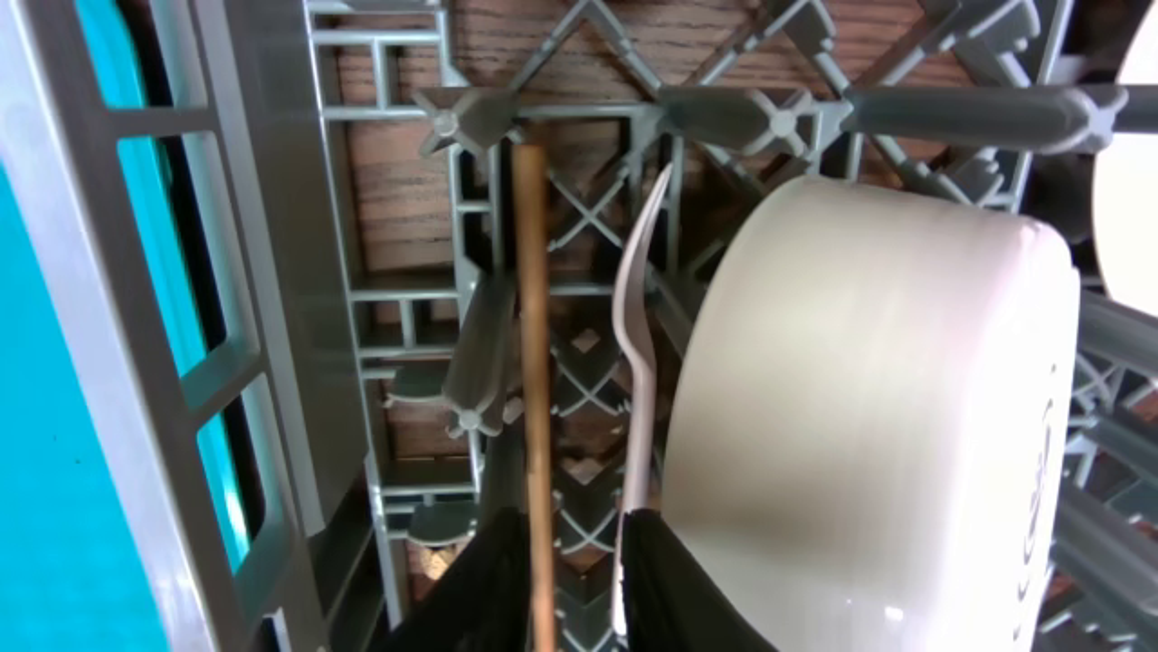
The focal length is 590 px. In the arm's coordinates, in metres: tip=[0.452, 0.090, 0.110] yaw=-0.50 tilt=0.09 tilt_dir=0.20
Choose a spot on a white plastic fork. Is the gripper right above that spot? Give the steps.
White plastic fork: at (641, 350)
Spot straight below the gripper: (554, 331)
Offset right in the picture ≈ 0.025 m
Offset up in the picture ≈ -0.001 m
Picture right, in the arm's axes = (cos(yaw), sin(yaw)) = (cos(-0.50), sin(-0.50)) = (0.878, -0.479)
Picture up, in the arm's axes = (-sin(yaw), cos(yaw)) = (0.479, 0.878)
Move = offset right × picture right + offset up × picture up = 0.025 × (0.878, -0.479) + (-0.001) × (0.479, 0.878) = (0.021, -0.013) m
Target = tip + move = (0.452, 0.090) + (0.021, -0.013) = (0.473, 0.077) m
Length of the move = √(0.021² + (-0.013)²) = 0.025 m
Lined up (within 0.02 m)? 0.025 ≥ 0.02, so no
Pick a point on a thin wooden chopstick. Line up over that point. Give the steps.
Thin wooden chopstick: at (529, 153)
Spot straight below the gripper: (554, 331)
Offset right in the picture ≈ -0.006 m
Offset up in the picture ≈ 0.053 m
Picture right, in the arm's axes = (cos(yaw), sin(yaw)) = (cos(-0.50), sin(-0.50)) = (0.878, -0.479)
Picture up, in the arm's axes = (-sin(yaw), cos(yaw)) = (0.479, 0.878)
Move = offset right × picture right + offset up × picture up = -0.006 × (0.878, -0.479) + 0.053 × (0.479, 0.878) = (0.020, 0.049) m
Target = tip + move = (0.452, 0.090) + (0.020, 0.049) = (0.472, 0.139) m
Length of the move = √(0.020² + 0.049²) = 0.053 m
Lined up already (within 0.02 m)? 0.053 ≥ 0.02, so no
